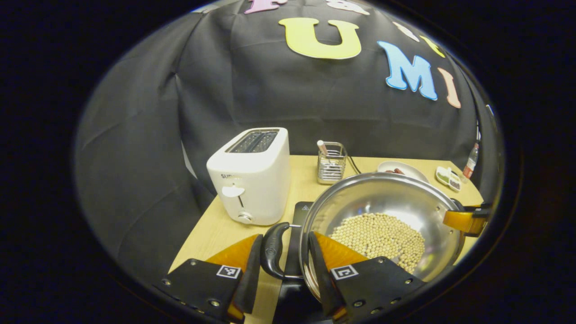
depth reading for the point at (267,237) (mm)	129
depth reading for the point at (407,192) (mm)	206
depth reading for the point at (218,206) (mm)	338
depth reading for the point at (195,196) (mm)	594
